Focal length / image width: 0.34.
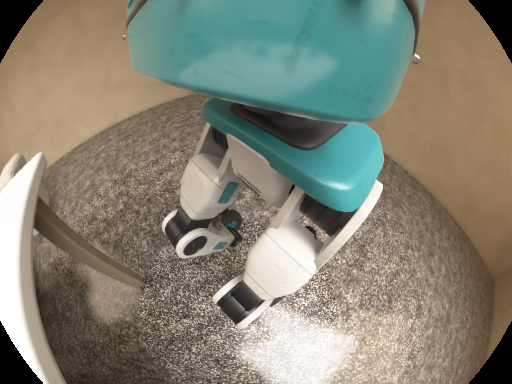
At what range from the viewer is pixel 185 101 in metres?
2.072

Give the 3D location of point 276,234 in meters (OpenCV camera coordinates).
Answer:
(0.035, 0.073, 0.288)

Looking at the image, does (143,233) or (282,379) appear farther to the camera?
(143,233)

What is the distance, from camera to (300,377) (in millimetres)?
443

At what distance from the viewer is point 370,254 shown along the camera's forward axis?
0.890 metres

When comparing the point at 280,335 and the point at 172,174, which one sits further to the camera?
the point at 172,174

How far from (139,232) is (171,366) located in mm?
759

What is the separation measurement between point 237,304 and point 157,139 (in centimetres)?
162.3

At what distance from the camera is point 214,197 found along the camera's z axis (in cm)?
37.8

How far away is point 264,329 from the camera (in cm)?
61.3

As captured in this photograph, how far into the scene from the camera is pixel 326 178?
0.174 m

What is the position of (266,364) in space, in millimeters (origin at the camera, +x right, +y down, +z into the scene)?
(47, 771, 494)

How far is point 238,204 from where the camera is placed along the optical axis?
3.456 feet

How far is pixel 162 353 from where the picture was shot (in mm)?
457

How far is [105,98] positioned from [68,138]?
726 mm

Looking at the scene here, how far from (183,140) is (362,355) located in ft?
6.723

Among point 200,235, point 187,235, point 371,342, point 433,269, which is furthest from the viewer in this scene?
point 433,269

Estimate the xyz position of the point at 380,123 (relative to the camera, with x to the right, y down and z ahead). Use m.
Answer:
(1.529, -0.841, 1.617)

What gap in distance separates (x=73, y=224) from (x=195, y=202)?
1.301 metres

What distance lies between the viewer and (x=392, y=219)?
1086mm

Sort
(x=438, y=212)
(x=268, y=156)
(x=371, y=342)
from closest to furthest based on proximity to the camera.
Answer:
(x=268, y=156)
(x=371, y=342)
(x=438, y=212)

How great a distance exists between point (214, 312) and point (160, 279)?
31.8cm

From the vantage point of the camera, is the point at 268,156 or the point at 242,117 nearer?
the point at 268,156
